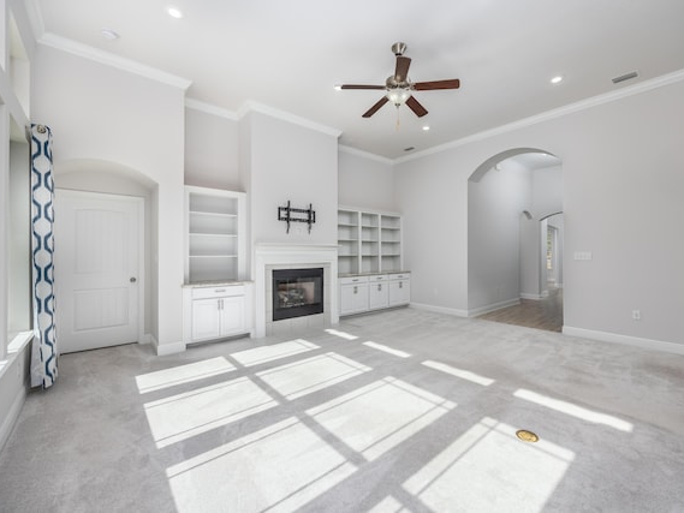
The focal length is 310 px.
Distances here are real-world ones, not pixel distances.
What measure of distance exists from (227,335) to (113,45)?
3.61 metres

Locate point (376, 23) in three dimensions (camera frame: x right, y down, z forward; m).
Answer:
(0.34, -2.23, 2.99)

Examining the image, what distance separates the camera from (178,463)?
193 cm

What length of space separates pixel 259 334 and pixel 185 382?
161 cm

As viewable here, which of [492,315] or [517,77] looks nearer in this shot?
[517,77]

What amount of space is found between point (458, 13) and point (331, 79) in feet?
5.51

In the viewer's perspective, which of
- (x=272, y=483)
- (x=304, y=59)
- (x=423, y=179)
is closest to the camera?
(x=272, y=483)

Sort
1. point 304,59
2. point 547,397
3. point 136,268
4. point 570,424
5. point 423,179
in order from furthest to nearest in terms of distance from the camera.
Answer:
point 423,179 → point 136,268 → point 304,59 → point 547,397 → point 570,424

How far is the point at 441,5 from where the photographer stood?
274 centimetres

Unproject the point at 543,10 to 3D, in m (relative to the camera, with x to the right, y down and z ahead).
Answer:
(1.83, -2.23, 2.77)

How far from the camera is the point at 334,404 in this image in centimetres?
262

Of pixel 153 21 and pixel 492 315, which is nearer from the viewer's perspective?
pixel 153 21

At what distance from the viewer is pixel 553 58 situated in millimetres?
3454

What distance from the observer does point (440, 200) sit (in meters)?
6.42

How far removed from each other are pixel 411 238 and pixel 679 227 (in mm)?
4170

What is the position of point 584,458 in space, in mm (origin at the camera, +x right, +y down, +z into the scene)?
(1496, 1241, 1880)

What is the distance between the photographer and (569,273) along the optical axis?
4622 mm

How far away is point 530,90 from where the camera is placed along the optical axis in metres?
4.17

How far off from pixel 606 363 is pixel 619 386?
0.69 metres

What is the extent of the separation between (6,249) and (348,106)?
13.4ft

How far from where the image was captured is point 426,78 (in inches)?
153

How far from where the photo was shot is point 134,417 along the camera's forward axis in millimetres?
2469
